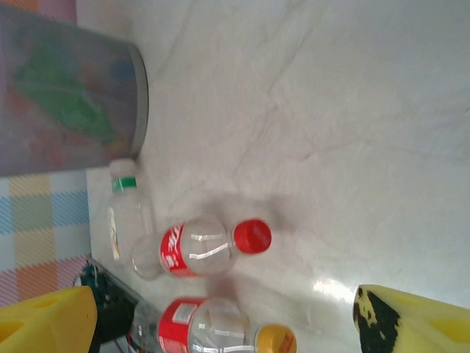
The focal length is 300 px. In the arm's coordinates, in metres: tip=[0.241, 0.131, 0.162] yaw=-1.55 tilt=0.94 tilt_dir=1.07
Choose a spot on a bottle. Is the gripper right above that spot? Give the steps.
Bottle: at (197, 247)
Spot straight below the gripper: (410, 233)
Offset right in the picture ≈ -0.164 m
Offset up in the picture ≈ -0.029 m
Picture right, in the arm's axes = (cos(yaw), sin(yaw)) = (cos(-1.55), sin(-1.55)) = (0.021, -1.000)
Picture up, in the arm's axes = (-sin(yaw), cos(yaw)) = (1.000, 0.021)
Move = offset right × picture right + offset up × picture up = -0.164 × (0.021, -1.000) + (-0.029) × (1.000, 0.021) = (-0.032, 0.163) m
Goal = tip + move = (0.241, 0.131) + (-0.032, 0.163) = (0.209, 0.294) m
Distance to move = √((-0.032)² + 0.163²) = 0.166 m
Lined up (within 0.02 m)? 0.166 ≥ 0.02, so no
